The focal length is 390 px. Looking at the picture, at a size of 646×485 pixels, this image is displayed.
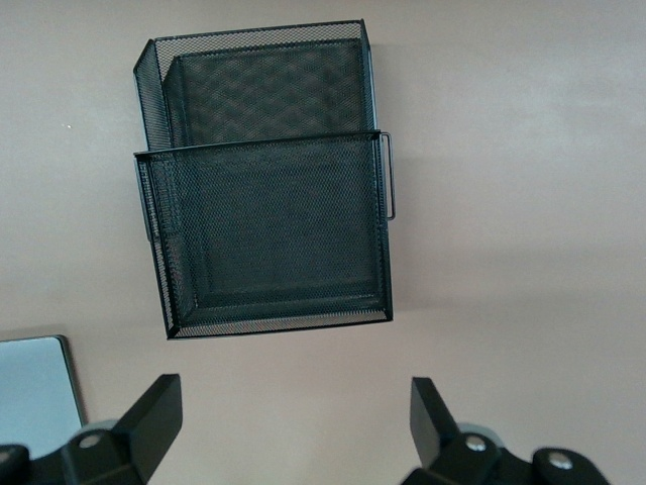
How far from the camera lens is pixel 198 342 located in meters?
0.583

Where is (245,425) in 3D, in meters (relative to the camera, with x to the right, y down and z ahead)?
(-0.125, 0.284, 0.607)

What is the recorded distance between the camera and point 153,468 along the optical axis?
126mm

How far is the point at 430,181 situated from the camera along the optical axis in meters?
0.540

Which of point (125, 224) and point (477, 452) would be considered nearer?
point (477, 452)

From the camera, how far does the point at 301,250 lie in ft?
1.809

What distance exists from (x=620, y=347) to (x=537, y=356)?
0.124 meters

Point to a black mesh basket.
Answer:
(262, 149)

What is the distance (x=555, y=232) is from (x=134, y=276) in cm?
60.8

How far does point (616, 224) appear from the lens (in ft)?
1.803

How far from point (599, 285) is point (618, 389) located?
0.566 ft

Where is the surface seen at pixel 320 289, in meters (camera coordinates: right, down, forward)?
(-0.007, 0.064, 0.555)

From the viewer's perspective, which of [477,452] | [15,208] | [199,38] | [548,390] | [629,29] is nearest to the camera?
[477,452]

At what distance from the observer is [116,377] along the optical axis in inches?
23.34

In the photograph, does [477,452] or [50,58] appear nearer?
[477,452]

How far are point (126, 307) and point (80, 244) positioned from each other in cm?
11.2

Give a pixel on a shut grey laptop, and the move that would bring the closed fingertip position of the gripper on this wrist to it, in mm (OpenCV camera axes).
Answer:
[35,389], offset (-431, 162, 425)

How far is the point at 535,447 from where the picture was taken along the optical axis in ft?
2.008

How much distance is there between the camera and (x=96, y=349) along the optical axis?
585mm
